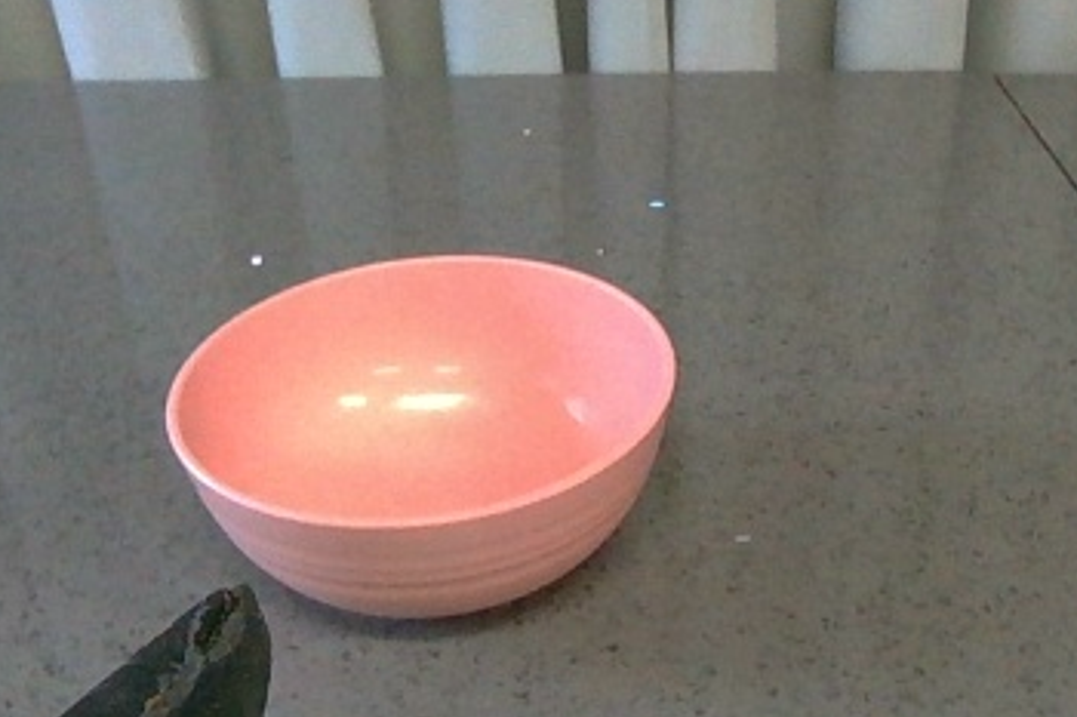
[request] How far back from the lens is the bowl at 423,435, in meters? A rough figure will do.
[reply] 0.39 m
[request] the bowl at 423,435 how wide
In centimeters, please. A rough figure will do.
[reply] 12 cm
